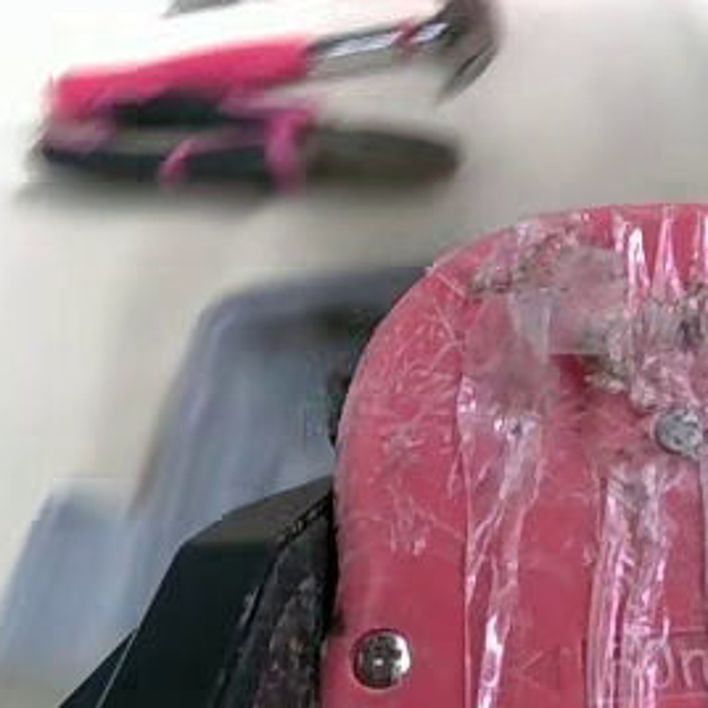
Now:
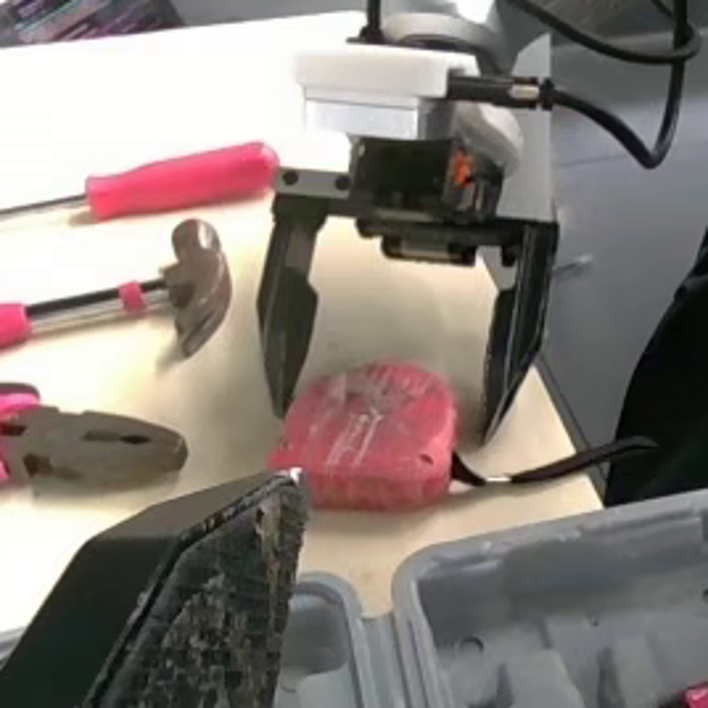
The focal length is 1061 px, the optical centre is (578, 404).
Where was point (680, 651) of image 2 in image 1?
out of view
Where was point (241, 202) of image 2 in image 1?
out of view
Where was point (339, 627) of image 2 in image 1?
hidden
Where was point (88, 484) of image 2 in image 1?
[369, 187]
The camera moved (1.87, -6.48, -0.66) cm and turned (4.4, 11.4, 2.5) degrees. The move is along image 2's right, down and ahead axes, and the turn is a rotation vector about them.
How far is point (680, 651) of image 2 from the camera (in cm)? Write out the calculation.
Match in image 1: out of view, so can't triangulate
Depth by eye ≈ 27.1 cm
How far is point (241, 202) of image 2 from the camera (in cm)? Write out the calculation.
Match in image 1: out of view, so can't triangulate
Depth by eye ≈ 46.4 cm
